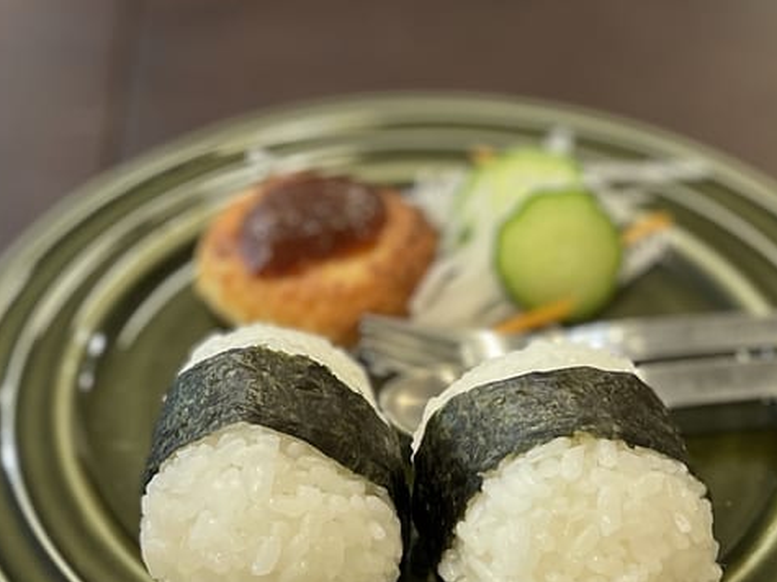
Query: Which is closest to the camera between the rice ball with nori at (561, 510) and the cucumber slice at (560, 254)?
Result: rice ball with nori
Query: Quick check: width of the cucumber slice at (560, 254) (cm)? Leave out the unit.
Result: 3
Query: Roughly how far is the fork at (717, 332) from the cucumber slice at (560, 254) in the actual scene (cm)? Leave out the unit.
Result: 4
